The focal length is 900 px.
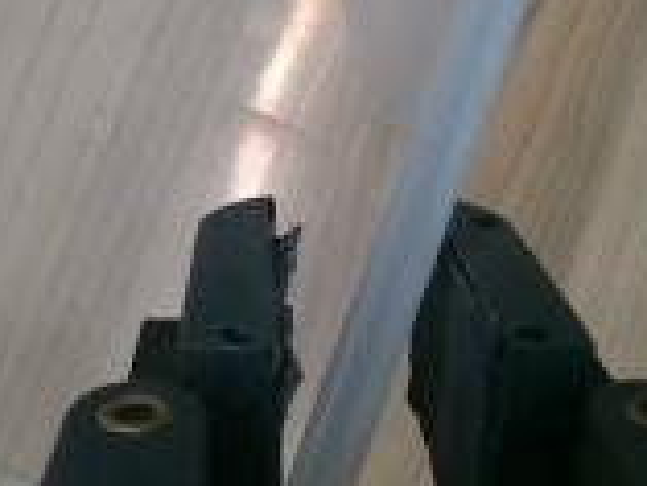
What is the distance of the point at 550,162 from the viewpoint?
180 mm

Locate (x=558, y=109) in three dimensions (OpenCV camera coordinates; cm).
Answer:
(4.6, -2.7, 18.0)

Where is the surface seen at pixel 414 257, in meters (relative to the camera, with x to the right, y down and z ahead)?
(0.008, 0.001, 0.085)

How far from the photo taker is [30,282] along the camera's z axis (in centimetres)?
20.4

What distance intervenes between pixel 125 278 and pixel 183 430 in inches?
5.22

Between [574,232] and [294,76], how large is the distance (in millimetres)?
66

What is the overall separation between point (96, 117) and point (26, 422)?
0.072 m

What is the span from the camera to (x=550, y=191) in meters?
0.180

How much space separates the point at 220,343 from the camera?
78mm

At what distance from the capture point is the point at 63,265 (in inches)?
7.97

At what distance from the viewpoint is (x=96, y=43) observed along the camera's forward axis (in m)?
0.203

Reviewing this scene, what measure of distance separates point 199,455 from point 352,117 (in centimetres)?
13.0

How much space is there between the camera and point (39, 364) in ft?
0.665

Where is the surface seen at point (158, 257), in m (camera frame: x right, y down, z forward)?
(-0.037, 0.003, 0.197)

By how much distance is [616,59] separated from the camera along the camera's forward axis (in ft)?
0.587

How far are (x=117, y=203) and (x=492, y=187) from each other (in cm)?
8.2

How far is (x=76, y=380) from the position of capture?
0.658ft
